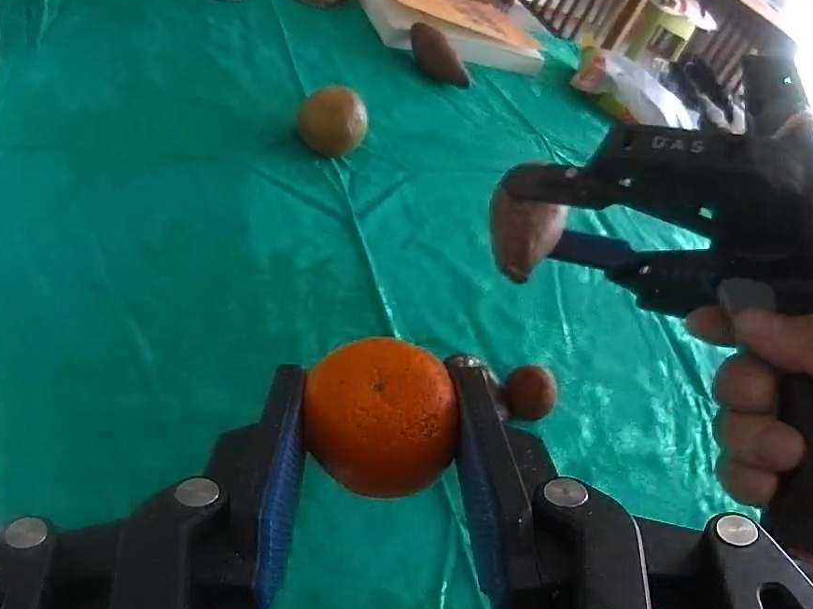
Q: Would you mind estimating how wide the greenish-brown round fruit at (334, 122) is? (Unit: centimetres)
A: 5.0 cm.
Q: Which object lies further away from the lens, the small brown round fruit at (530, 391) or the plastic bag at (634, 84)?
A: The plastic bag.
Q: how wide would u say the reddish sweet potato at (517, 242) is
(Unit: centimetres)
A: 3.4 cm.
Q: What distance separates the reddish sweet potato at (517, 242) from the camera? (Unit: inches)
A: 10.4 in.
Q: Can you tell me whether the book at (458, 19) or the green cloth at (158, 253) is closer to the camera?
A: The green cloth.
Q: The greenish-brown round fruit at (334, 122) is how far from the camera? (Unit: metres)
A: 0.386 m.
